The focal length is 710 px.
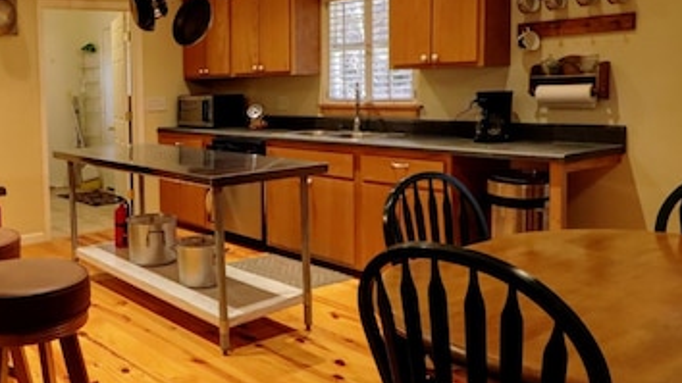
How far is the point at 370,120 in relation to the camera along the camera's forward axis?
5.01 metres

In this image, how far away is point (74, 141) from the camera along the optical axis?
8.47 m

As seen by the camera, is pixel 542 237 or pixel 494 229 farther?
pixel 494 229

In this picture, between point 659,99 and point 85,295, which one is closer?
point 85,295

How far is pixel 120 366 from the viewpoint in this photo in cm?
315

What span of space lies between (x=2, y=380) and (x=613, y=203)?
2.80 metres

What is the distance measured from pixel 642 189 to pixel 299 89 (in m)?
3.01

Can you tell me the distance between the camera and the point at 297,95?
5.66 meters

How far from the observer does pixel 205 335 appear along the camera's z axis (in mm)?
3481

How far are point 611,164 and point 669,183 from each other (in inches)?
11.9

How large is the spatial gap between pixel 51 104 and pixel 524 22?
614 centimetres

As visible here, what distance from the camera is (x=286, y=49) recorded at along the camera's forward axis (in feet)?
17.4

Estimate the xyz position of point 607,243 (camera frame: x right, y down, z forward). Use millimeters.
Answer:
(740, 144, 1904)

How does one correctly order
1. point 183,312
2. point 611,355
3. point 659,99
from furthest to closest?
point 183,312 > point 659,99 > point 611,355

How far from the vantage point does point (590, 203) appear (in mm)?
3575

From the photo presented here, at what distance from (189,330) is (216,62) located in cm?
305

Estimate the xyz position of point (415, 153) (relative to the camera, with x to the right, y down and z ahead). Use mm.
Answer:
(406, -211, 3803)

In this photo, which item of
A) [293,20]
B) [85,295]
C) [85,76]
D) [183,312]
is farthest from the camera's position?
[85,76]

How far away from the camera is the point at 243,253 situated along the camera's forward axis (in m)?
5.08

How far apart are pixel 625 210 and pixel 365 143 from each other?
152cm

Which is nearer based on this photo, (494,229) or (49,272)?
(49,272)

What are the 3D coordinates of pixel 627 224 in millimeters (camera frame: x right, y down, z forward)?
(1437, 165, 3436)

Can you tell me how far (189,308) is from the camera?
3440 mm
